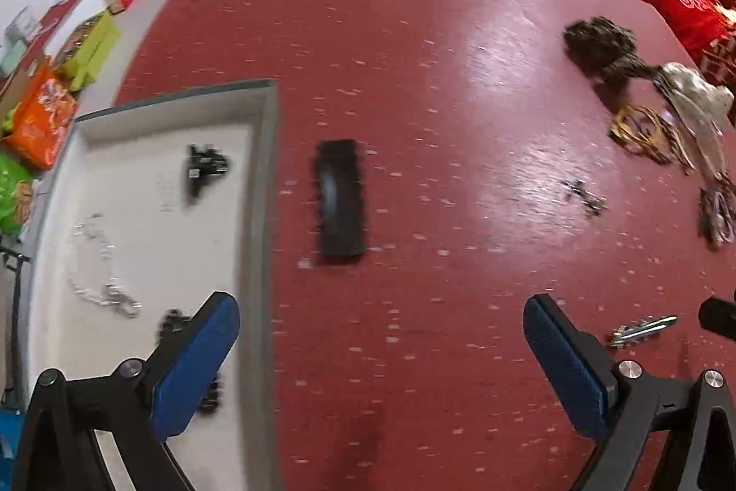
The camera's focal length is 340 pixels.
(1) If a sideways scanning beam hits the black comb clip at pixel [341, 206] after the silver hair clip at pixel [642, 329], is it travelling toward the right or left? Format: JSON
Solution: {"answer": "left"}
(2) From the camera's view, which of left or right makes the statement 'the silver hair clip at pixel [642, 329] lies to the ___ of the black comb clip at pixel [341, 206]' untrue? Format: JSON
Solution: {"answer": "left"}
